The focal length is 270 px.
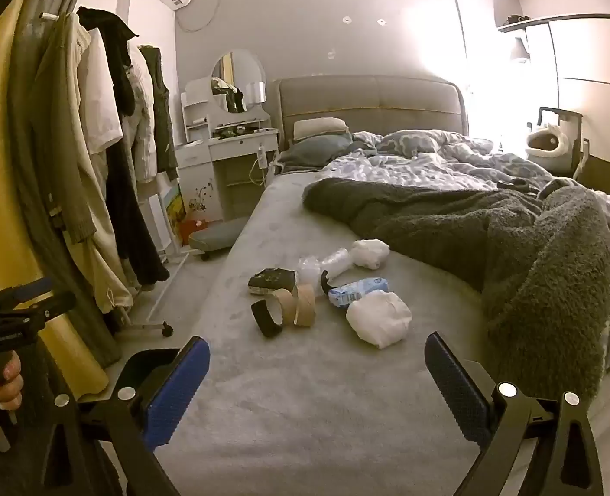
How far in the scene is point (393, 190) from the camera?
55.0 centimetres

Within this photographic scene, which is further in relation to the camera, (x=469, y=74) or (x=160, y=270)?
(x=469, y=74)

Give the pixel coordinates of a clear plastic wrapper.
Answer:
[326,265]

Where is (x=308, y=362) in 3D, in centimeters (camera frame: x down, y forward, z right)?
(12.6, 27.5, 0.3)

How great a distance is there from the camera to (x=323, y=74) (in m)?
1.733

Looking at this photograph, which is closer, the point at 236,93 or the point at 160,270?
the point at 160,270

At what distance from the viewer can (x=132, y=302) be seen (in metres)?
0.719

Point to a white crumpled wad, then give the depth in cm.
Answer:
(379,319), 28.2 cm

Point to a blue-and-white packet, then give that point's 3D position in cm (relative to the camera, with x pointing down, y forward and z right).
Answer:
[358,291], at (5.5, 33.1, 6.8)

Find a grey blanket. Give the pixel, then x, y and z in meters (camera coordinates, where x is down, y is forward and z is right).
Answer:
(534, 270), at (0.018, 0.179, 0.213)

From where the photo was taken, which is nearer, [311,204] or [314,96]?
[311,204]

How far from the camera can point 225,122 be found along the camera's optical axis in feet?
6.016

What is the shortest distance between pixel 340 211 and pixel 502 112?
7.336ft

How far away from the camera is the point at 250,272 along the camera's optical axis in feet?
1.569

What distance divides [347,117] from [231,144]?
2.701ft

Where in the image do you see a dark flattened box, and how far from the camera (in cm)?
(271, 280), 39.9 cm

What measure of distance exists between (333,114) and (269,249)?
1511 millimetres

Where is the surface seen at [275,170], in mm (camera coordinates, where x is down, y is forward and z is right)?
(-409, 1367, -159)

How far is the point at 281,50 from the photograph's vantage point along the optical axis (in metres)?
1.642

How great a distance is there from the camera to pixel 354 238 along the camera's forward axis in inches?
21.55

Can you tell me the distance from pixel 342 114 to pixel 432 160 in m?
0.881

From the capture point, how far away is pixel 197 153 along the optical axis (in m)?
1.665
